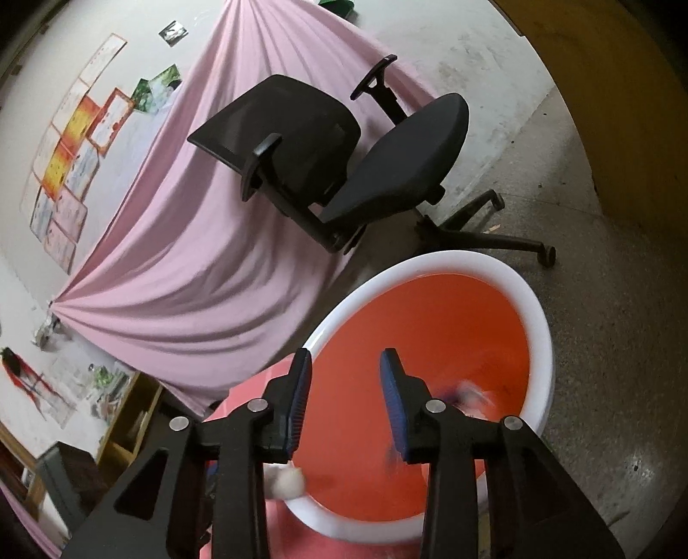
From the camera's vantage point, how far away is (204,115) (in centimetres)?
73.0

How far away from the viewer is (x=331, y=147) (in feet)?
2.605

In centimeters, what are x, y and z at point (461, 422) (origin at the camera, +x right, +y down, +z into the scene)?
(3.7, 4.1, 6.7)

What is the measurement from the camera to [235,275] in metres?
0.965

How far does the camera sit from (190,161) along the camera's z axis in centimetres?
77.5

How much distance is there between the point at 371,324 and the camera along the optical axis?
0.316 meters

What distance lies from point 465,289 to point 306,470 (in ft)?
0.755

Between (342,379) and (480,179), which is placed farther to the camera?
(480,179)

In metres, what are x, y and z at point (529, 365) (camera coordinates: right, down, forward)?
(0.120, 0.051, 0.133)

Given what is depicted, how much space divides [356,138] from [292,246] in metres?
0.467

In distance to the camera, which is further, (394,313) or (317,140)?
(317,140)

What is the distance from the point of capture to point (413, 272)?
0.284m

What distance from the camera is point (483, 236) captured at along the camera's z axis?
0.706 metres

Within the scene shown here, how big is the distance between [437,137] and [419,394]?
0.504m

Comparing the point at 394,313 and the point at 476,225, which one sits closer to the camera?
the point at 394,313

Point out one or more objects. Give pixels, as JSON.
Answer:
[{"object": "wooden shelf", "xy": [129, 413]}, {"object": "blurred wrapper", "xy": [469, 393]}]

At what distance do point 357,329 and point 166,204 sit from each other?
0.913 metres

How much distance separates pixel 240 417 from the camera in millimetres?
69
